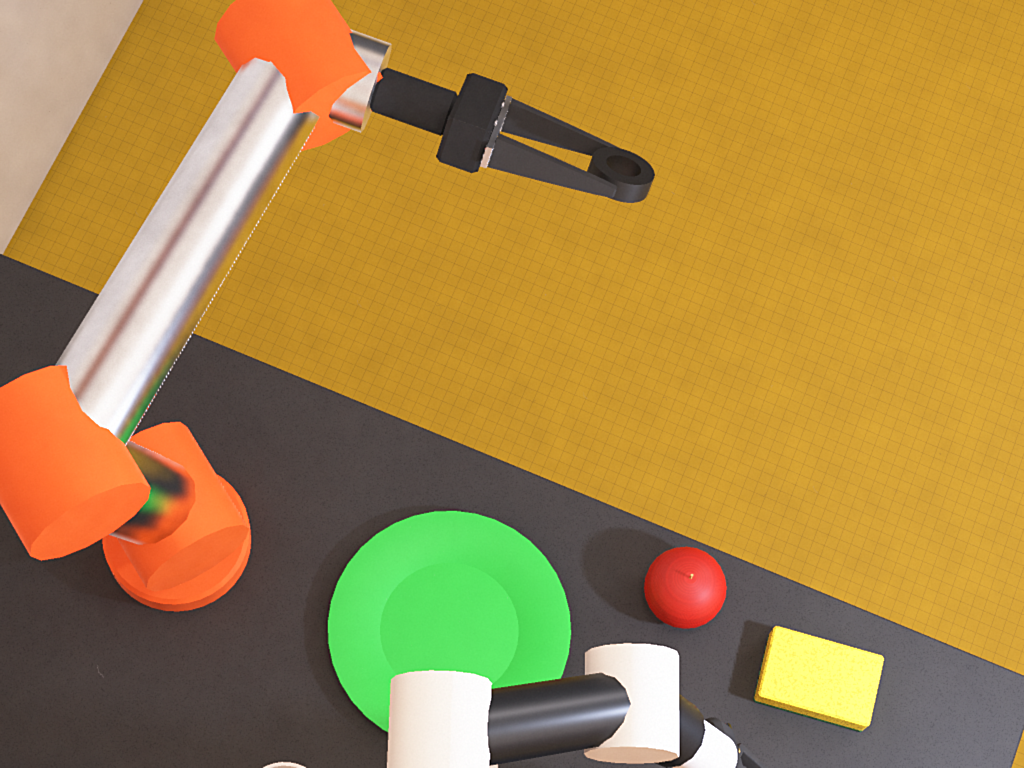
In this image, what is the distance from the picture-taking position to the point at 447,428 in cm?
288.1

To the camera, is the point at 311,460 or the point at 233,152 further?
the point at 311,460

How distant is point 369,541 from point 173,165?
1167mm

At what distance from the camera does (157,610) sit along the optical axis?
196.2 centimetres

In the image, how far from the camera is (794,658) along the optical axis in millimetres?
1950

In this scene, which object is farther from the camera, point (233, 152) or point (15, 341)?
point (15, 341)

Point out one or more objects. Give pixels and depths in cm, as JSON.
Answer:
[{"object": "plate", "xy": [446, 608], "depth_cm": 197.5}]

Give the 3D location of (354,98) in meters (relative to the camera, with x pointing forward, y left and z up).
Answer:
(1.767, 0.134, 0.243)

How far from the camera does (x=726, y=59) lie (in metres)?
3.11

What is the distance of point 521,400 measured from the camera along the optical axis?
2.90m

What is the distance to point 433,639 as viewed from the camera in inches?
77.34

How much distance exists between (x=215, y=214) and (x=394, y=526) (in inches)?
16.74

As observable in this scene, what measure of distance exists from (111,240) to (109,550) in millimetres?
1084

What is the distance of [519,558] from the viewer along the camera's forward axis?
1989mm

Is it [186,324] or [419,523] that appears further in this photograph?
[419,523]

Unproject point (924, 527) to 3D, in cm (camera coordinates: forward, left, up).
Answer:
(287.2, -57.0, -19.8)

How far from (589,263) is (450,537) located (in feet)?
3.45

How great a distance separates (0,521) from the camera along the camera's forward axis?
1.98m
